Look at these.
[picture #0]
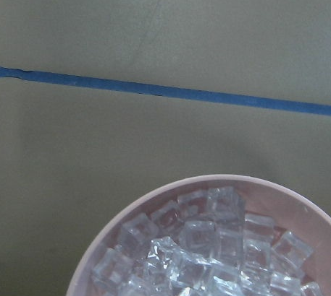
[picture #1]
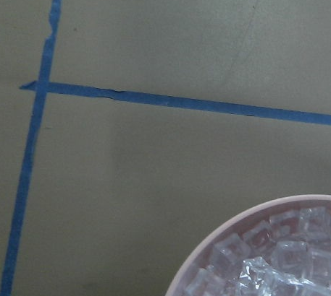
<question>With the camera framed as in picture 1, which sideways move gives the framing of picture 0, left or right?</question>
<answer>Right.</answer>
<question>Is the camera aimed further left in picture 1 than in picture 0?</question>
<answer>Yes.</answer>
